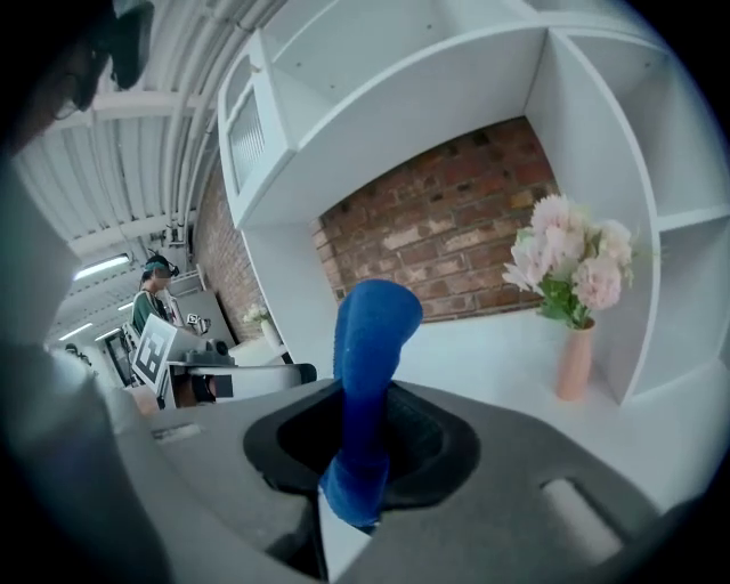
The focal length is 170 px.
Give me the depth of the cloth at (367, 376). Measure in centimeters.
9.0
The surface at (295, 265) is how far from the camera, in centimeters?
52.9
camera to the surface at (431, 407) distance pls
Measure in centimeters.
6.3
